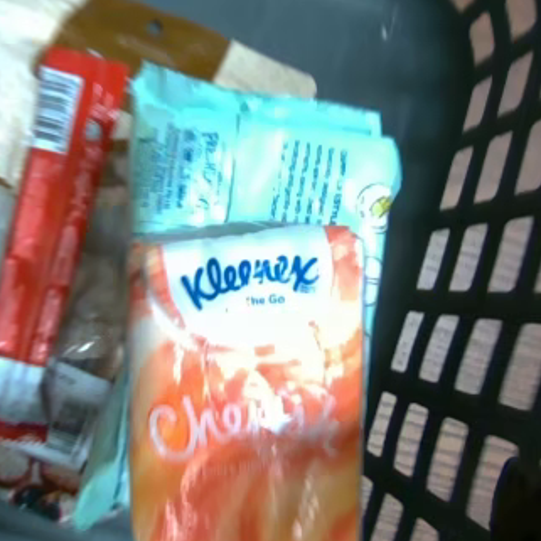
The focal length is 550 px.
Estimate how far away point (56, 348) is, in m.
0.215
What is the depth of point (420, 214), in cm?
24.8
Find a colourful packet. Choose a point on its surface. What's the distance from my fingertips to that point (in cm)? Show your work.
Where the fingertips would meet: pixel (190, 488), depth ≈ 9.5 cm
Colourful packet: pixel (248, 337), depth ≈ 11.9 cm
Ahead = object depth - fingertip depth = 11.9 - 9.5 = 2.4 cm
Right of the fingertips ≈ 1.2 cm
Down from the fingertips ≈ -2.4 cm
Total distance = √(ahead² + right² + down²) = √(2.4² + 1.2² + (-2.4)²) = 3.6 cm
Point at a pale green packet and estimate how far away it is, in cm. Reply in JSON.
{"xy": [245, 157], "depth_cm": 14.0}
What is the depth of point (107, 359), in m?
0.222
